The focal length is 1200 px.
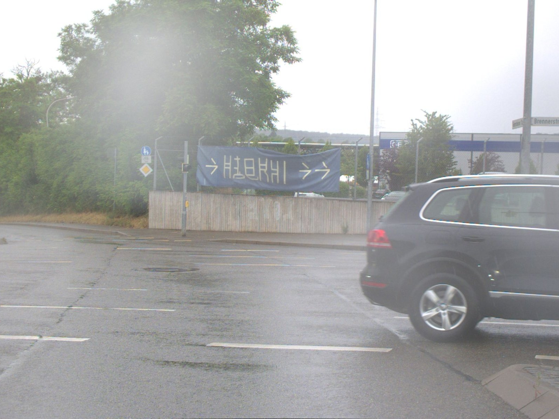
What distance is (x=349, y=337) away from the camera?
1248 cm

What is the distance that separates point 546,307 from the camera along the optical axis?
11.9m

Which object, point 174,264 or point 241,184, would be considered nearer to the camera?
point 174,264

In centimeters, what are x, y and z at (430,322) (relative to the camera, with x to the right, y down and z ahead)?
(154, 114, 1217)

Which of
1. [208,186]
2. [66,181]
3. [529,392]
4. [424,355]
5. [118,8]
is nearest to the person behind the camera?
[529,392]

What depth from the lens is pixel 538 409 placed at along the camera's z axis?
815 centimetres

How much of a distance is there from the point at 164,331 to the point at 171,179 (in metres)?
36.4

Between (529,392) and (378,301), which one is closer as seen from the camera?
(529,392)

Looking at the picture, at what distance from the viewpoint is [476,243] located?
39.7ft

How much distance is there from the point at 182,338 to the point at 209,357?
1.26 metres

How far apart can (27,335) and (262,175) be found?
30836 millimetres

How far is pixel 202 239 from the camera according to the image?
38.8m

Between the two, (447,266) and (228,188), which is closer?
(447,266)

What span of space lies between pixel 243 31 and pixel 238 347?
3853 cm

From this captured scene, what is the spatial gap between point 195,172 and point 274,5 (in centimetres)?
1234

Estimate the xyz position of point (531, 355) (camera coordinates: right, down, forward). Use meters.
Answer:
(2.40, 1.38, 11.41)

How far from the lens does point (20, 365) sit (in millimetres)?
10535

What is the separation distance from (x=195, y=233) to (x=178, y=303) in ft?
82.9

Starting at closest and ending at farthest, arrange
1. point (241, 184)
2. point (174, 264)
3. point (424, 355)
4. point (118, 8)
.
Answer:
point (424, 355) → point (174, 264) → point (241, 184) → point (118, 8)

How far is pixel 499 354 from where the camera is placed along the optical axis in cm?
1121

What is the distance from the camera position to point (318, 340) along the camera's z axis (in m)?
12.3

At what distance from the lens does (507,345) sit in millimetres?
12071

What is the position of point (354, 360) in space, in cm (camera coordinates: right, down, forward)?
(67, 135, 1072)
